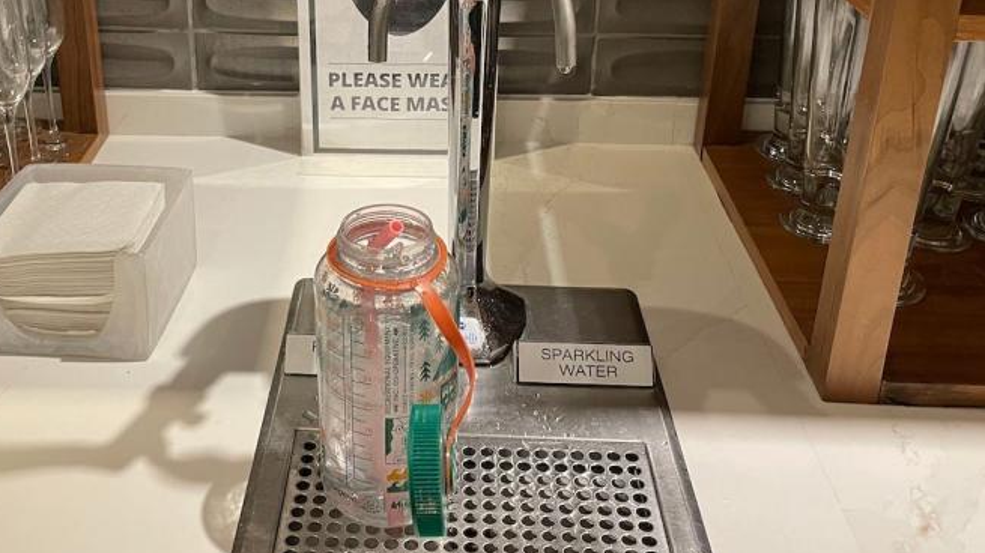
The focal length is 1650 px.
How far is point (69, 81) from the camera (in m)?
1.516
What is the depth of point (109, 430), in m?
1.137
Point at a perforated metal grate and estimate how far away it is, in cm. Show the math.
Position in the image: (494, 534)
Edges: (277, 540), (662, 528)
Size in the image = √((662 - 277)² + (540 - 528)²) = 385 px
True size ≈ 24.0 cm
Depth = focal length · true size / size in the image = 1650 · 24.0 / 385 = 102.9 cm
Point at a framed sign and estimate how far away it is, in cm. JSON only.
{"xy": [343, 44], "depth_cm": 144.5}
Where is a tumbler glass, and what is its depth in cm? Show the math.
Position in the image: (957, 143)
Edges: (931, 250), (981, 41)
Size in the image = √((981 - 931)² + (250 - 41)²) = 215 px
True size ≈ 16.5 cm
Depth = focal length · true size / size in the image = 1650 · 16.5 / 215 = 126.6 cm
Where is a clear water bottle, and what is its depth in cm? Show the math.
Position in the image: (390, 368)
Edges: (384, 206), (393, 525)
Size in the image = √((393 - 384)² + (525 - 206)²) = 319 px
True size ≈ 19.4 cm
Depth = focal length · true size / size in the image = 1650 · 19.4 / 319 = 100.3 cm
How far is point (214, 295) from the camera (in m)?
1.293
